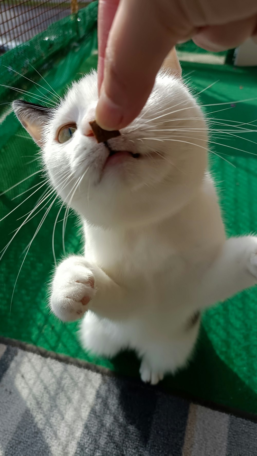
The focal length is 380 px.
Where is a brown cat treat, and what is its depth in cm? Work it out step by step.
Pixel: (102, 132)
Opposite edges: (89, 124), (119, 136)
Apparent span = √((119 - 89)² + (136 - 124)²) = 32 px
True span ≈ 1.5 cm
Distance = focal length · true span / apparent span = 380 · 1.5 / 32 = 17.8 cm
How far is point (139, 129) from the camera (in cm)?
18.8
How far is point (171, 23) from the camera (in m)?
0.151
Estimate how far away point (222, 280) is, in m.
0.253
